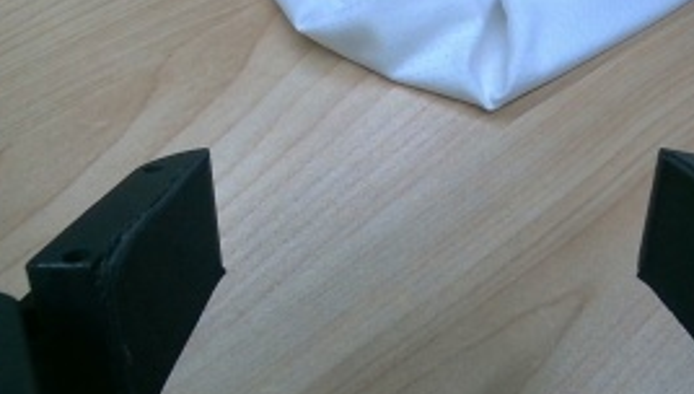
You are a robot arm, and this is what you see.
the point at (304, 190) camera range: 0.15 metres
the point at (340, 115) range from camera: 0.16 metres
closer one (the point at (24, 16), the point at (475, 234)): the point at (475, 234)
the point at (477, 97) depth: 0.16 metres
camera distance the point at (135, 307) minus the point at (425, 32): -0.10 metres
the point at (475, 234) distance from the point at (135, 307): 0.10 metres
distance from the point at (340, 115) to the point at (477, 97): 0.04 metres
